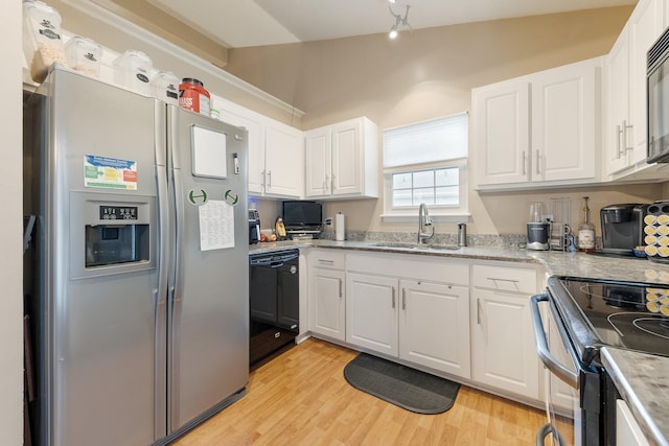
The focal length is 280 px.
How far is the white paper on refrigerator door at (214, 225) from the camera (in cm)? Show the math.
Edges: (216, 200), (216, 249)
True size: about 30.0 cm
Apparent size = 249 - 200 = 49 px
Depth = focal length * true size / apparent size = 280 * 30.0 / 49 = 171.4 cm
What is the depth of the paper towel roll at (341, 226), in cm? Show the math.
Edges: (340, 212), (340, 241)
True size: about 33.3 cm
Apparent size = 241 - 212 = 29 px
Depth = focal length * true size / apparent size = 280 * 33.3 / 29 = 321.5 cm
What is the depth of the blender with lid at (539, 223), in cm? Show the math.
Edges: (538, 202), (538, 250)
True size: about 35.7 cm
Apparent size = 250 - 202 = 48 px
Depth = focal length * true size / apparent size = 280 * 35.7 / 48 = 208.2 cm
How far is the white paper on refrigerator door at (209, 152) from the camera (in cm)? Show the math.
Edges: (208, 128), (208, 177)
True size: about 29.0 cm
Apparent size = 177 - 128 = 49 px
Depth = focal length * true size / apparent size = 280 * 29.0 / 49 = 165.7 cm
